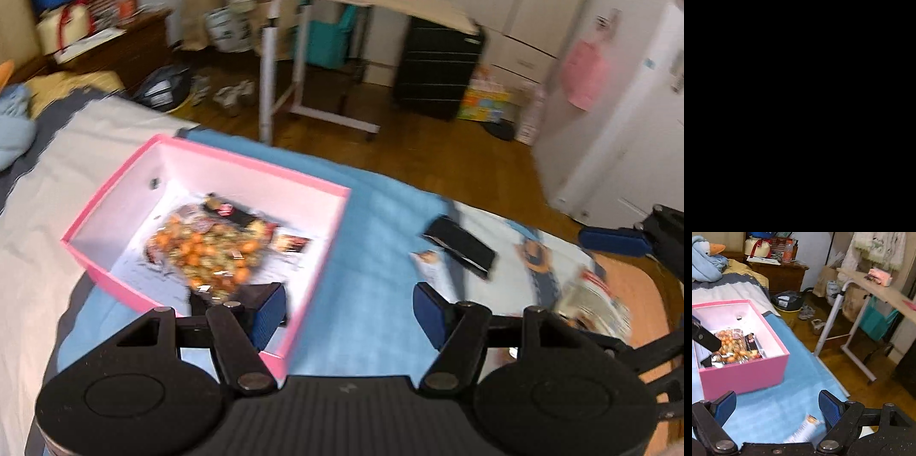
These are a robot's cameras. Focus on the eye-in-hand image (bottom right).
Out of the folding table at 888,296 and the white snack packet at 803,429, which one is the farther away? The folding table is further.
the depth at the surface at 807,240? Roughly 150.4 centimeters from the viewpoint.
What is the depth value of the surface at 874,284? Around 86.3 centimeters.
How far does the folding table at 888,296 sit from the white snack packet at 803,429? It's about 73.1 centimeters.
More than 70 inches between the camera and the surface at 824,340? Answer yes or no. No
